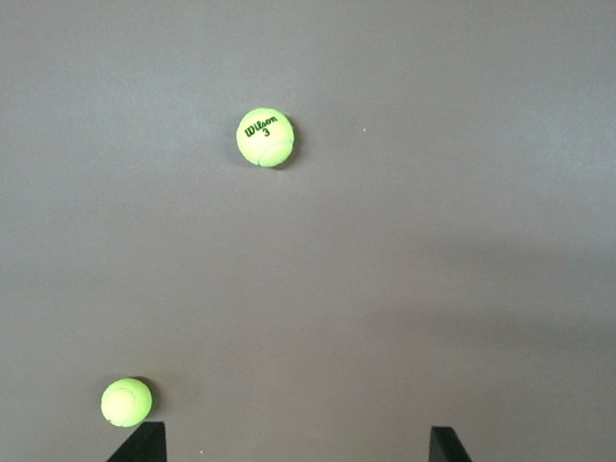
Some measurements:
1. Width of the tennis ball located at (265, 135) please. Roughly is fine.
7 centimeters
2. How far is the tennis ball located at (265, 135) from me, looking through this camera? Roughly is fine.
52 centimeters
